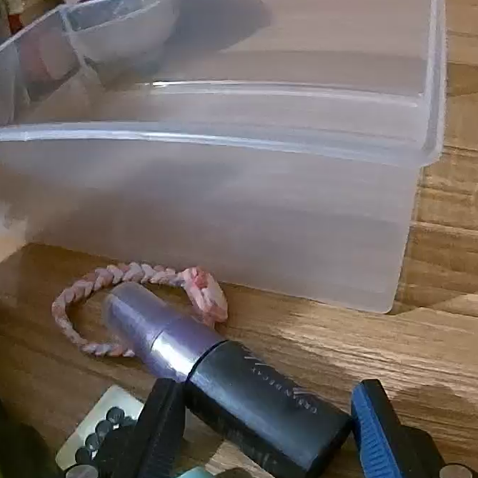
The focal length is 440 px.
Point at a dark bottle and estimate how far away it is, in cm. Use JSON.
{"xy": [281, 426], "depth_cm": 10.8}
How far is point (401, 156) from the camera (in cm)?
9.1
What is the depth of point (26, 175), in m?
0.152
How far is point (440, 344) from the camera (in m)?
0.141
